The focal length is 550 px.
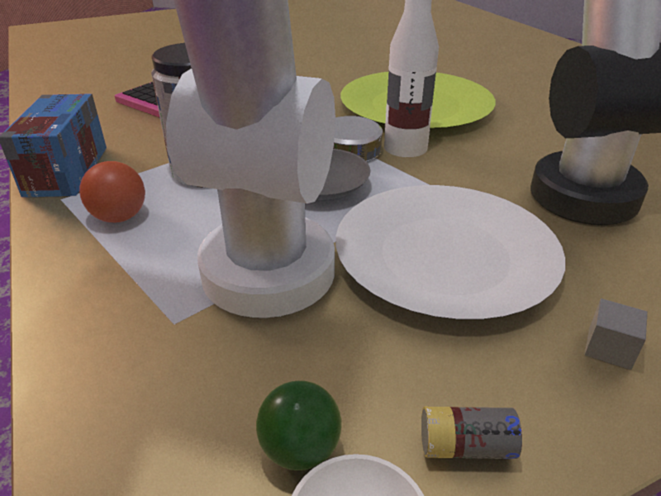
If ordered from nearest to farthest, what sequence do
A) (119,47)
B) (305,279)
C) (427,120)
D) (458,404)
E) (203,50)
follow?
(203,50)
(458,404)
(305,279)
(427,120)
(119,47)

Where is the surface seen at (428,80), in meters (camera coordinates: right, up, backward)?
(0.122, 0.208, -0.680)

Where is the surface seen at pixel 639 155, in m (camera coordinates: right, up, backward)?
(0.417, 0.124, -0.738)

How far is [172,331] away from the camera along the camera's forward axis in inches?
18.60

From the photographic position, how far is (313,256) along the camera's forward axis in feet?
1.641

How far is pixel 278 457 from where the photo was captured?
342 mm

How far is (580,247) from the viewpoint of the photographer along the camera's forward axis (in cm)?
57.0

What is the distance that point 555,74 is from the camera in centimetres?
59.4

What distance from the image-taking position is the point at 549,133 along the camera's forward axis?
31.33 inches

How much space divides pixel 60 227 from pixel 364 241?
0.335m

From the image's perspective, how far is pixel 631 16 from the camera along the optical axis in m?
0.523

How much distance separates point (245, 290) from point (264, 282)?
1.8 centimetres

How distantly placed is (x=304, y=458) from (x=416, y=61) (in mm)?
494

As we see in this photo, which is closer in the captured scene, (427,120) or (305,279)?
(305,279)

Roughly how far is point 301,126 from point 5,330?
1.358 meters

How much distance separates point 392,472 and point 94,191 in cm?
41.1

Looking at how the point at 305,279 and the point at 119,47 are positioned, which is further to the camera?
the point at 119,47

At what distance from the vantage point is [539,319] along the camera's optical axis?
1.588ft

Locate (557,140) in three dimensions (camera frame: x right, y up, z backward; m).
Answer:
(0.322, 0.152, -0.776)

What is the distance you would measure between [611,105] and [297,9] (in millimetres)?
1052

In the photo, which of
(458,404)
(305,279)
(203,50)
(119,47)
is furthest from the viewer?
(119,47)

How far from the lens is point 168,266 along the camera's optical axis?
54.5 cm

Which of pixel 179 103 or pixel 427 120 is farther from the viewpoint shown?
pixel 427 120
